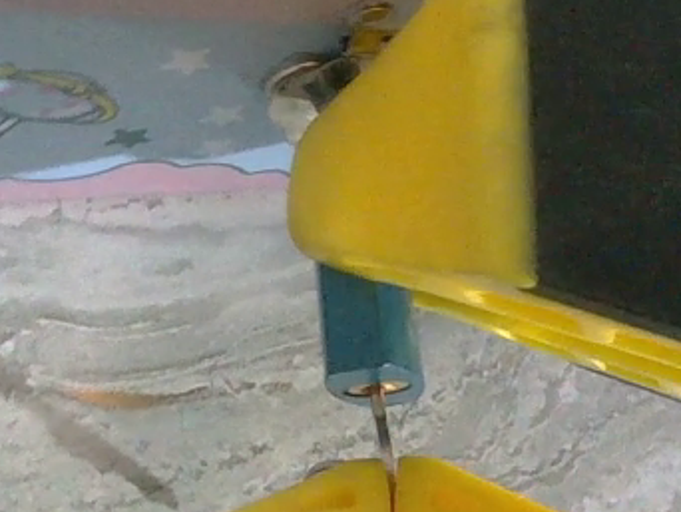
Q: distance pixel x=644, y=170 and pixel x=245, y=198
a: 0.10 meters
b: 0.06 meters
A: a
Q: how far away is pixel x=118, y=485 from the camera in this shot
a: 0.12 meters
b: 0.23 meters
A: a
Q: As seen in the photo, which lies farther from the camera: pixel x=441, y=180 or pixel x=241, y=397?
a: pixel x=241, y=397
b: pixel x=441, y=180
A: a
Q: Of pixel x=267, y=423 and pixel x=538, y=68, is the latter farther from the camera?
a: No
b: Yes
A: a
